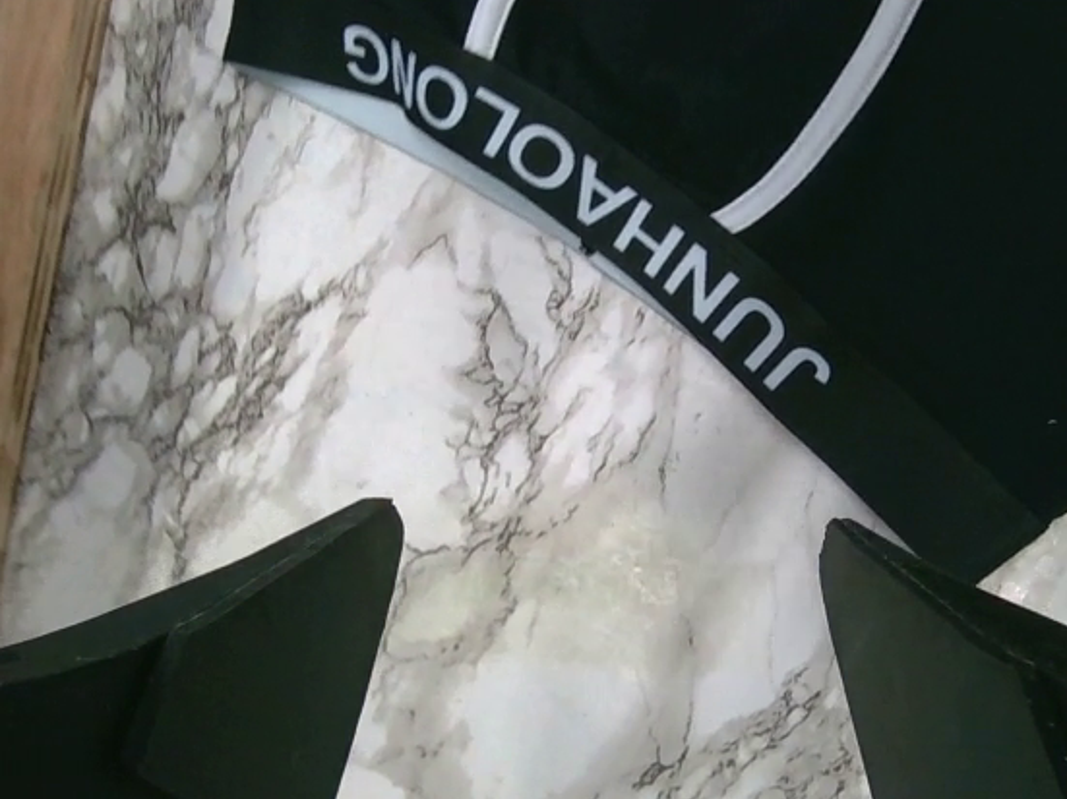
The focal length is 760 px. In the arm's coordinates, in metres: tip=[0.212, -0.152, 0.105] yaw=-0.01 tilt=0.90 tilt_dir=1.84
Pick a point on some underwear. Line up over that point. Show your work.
Underwear: pixel (932, 202)
Going straight down, the gripper lands at: (701, 497)
Gap right in the picture ≈ 0.066 m
Gap up in the picture ≈ 0.084 m
Picture right, in the arm's axes = (cos(yaw), sin(yaw)) = (cos(-0.01), sin(-0.01)) = (1.000, -0.010)
Picture up, in the arm's axes = (-sin(yaw), cos(yaw)) = (0.010, 1.000)
Move = gap right * picture right + gap up * picture up = 0.066 * (1.000, -0.010) + 0.084 * (0.010, 1.000) = (0.067, 0.083) m
Goal = tip + move = (0.212, -0.152) + (0.067, 0.083) = (0.279, -0.069) m
Length of the move = sqrt(0.067^2 + 0.083^2) = 0.107 m
Already lined up (within 0.02 m)? 0.107 >= 0.02, so no
